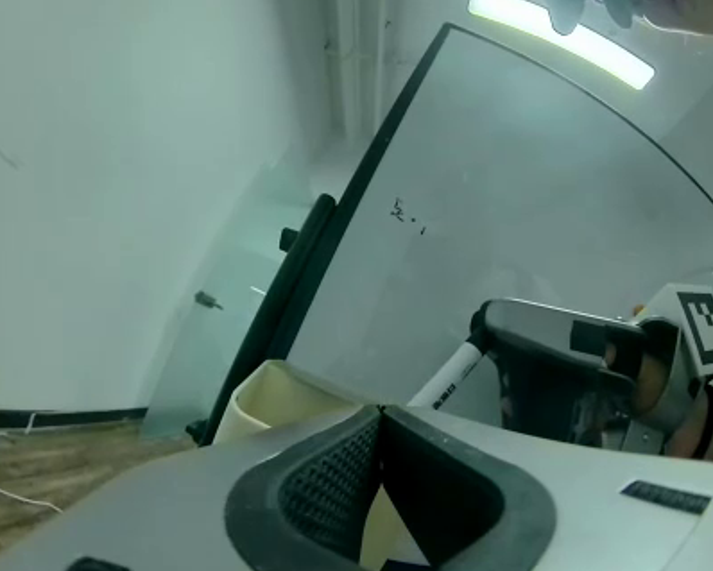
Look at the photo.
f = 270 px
pixel 251,305 depth (from camera)	2.5 m
pixel 468,119 depth (from camera)	0.3 m
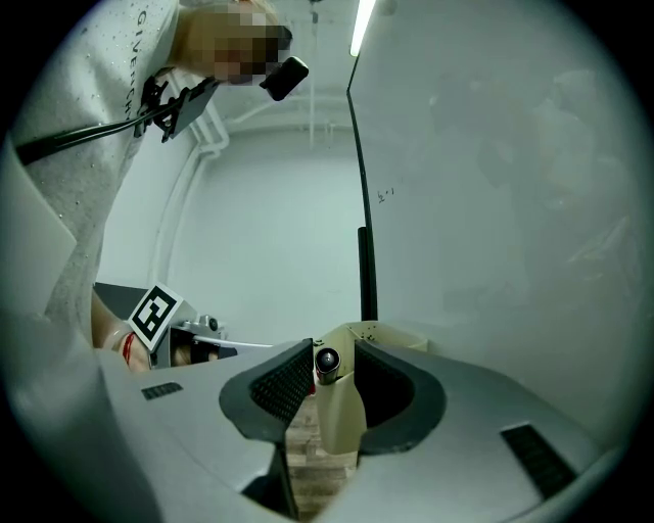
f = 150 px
pixel 294,234 depth (from camera)	1.6 m
the marker at 327,361 depth (from camera)	0.1 m
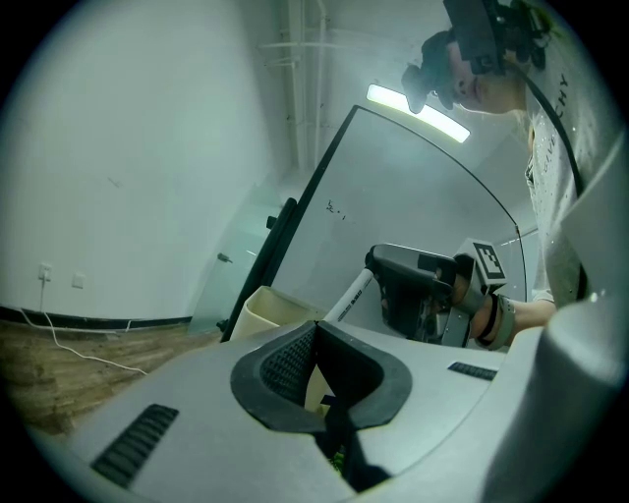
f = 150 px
the box at 270,312 depth (from camera)	0.2 m
pixel 224,251 depth (from camera)	1.9 m
